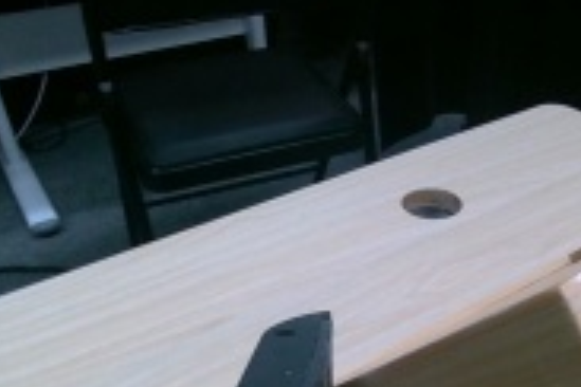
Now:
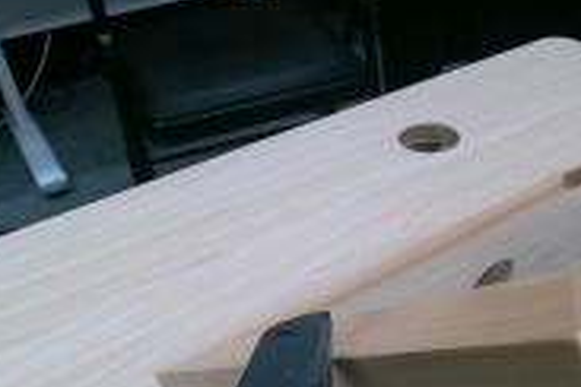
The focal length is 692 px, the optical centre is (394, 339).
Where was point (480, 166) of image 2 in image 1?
[484, 233]
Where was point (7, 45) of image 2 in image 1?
[3, 86]
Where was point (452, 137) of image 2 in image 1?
[455, 204]
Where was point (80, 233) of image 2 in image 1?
[85, 293]
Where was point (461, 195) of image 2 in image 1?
[465, 263]
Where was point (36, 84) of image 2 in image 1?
[30, 123]
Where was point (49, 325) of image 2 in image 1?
out of view
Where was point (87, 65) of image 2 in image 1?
[82, 105]
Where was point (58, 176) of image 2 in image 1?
[49, 215]
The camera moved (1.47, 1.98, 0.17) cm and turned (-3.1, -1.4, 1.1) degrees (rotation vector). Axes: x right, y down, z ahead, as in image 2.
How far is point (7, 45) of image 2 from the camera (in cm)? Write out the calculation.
In image 1: (3, 86)
Lens distortion: small
Without the rotation = (3, 86) rotated by (3.1, 1.4, -1.1) degrees = (12, 54)
Disparity in y = 54 - 45 = 9 px, too small to triangulate
Depth by eye: about 189.1 cm
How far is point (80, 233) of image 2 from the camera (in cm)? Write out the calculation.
In image 1: (85, 293)
Lens distortion: small
Without the rotation = (85, 293) rotated by (3.1, 1.4, -1.1) degrees = (102, 262)
Disparity in y = 262 - 233 = 29 px
Pixels from centre = 262 - 339 = -77 px
Depth = (focal length * move down - pixels from centre * move ahead) / disparity = (692 * 1.98 - (-77) * 0.17) / 29 = (1370.16 - (-13.09)) / 29 = 1383.25 / 29 = 47.7 cm
